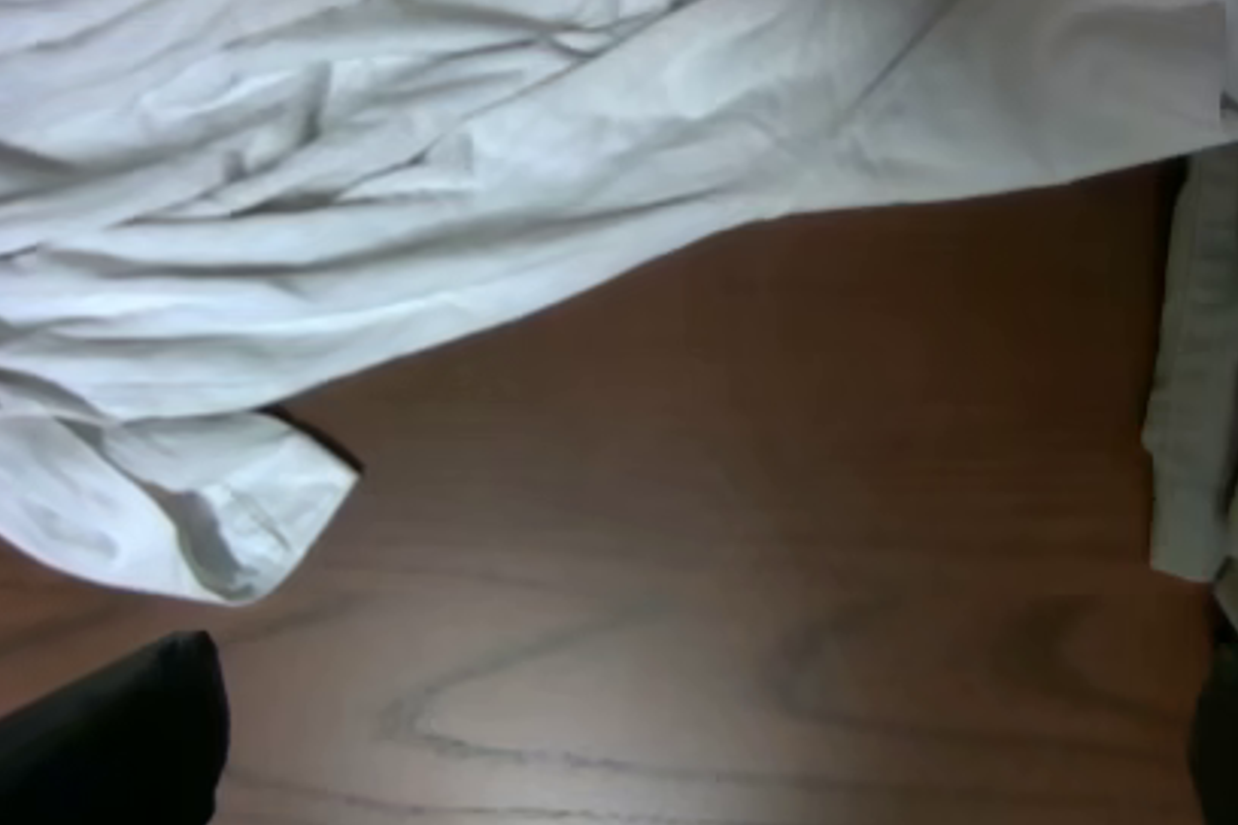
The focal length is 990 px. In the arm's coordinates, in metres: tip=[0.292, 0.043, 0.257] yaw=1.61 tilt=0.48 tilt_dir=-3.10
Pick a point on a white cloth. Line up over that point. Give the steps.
White cloth: pixel (241, 131)
Where the gripper would land: (713, 490)
Gap right in the image ≈ -0.175 m
Gap up in the image ≈ 0.131 m
Image right, in the arm's axes = (cos(yaw), sin(yaw)) = (cos(1.61), sin(1.61)) = (-0.039, 0.999)
Image up, in the arm's axes = (-sin(yaw), cos(yaw)) = (-0.999, -0.039)
Move = gap right × image right + gap up × image up = -0.175 × (-0.039, 0.999) + 0.131 × (-0.999, -0.039) = (-0.124, -0.180) m
Target = tip + move = (0.292, 0.043) + (-0.124, -0.180) = (0.168, -0.137) m
Distance to move = √((-0.124)² + (-0.180)²) = 0.219 m
Lined up to begin with (within 0.02 m)? 0.219 ≥ 0.02, so no
